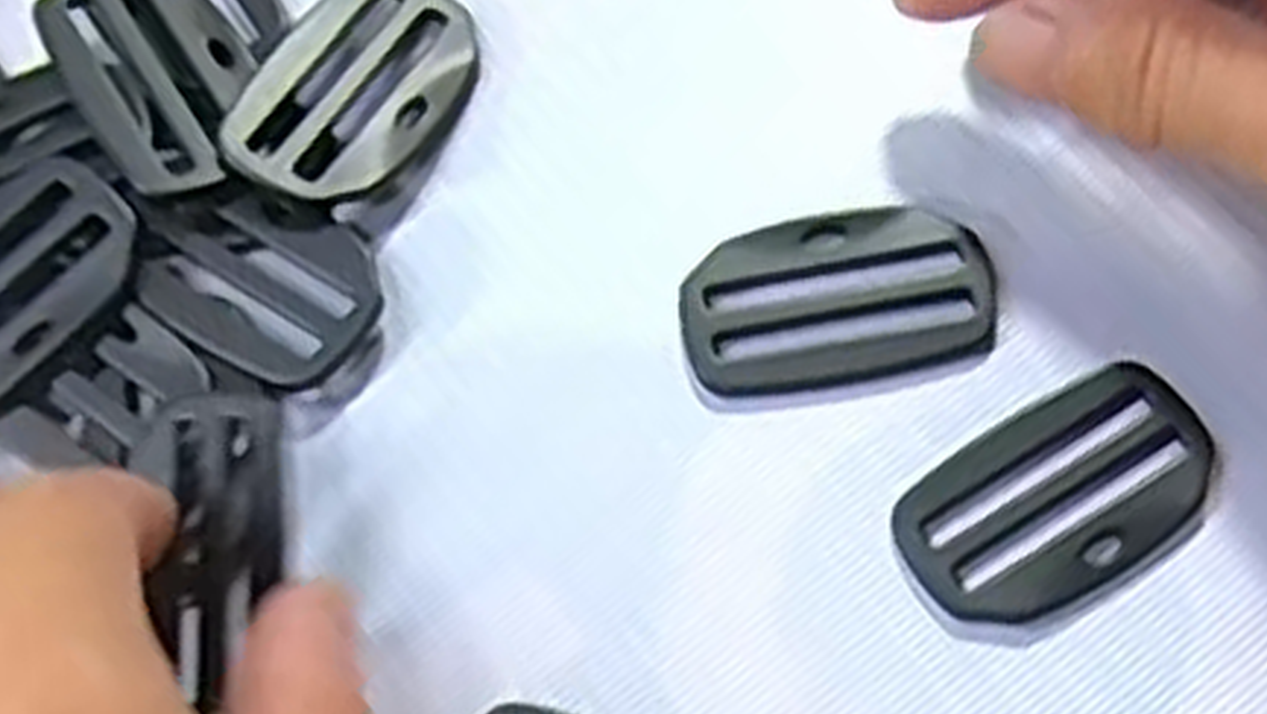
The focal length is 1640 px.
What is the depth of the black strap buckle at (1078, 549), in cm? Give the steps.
Edge pixels: (918, 584), (1197, 416)
Real span ≈ 4.6 cm
Span in the image = √((1197 - 918)² + (584 - 416)²) = 326 px
Depth = focal length × real span / span in the image = 1640 × 4.6 / 326 = 23.1 cm
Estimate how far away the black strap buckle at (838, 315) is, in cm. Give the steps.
Edge pixels: (679, 329), (994, 273)
Real span ≈ 4.8 cm
Span in the image = √((994 - 679)² + (329 - 273)²) = 320 px
Depth = focal length × real span / span in the image = 1640 × 4.8 / 320 = 24.6 cm
